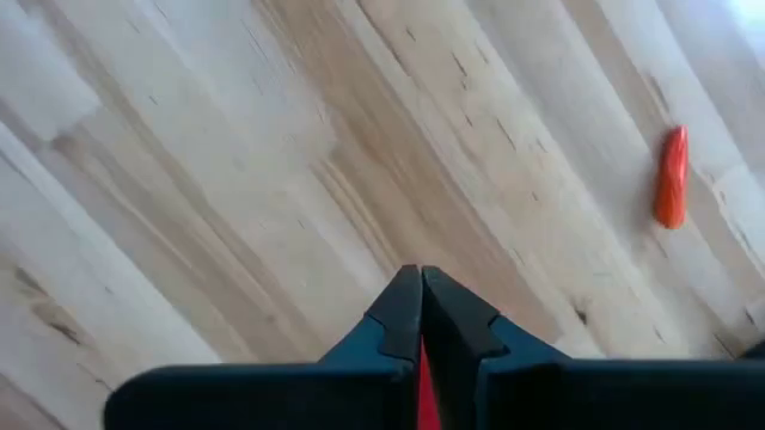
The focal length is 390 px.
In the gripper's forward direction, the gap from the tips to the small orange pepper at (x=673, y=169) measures 11.8 cm.
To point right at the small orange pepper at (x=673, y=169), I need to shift 15.0 cm right and 0.4 cm up.
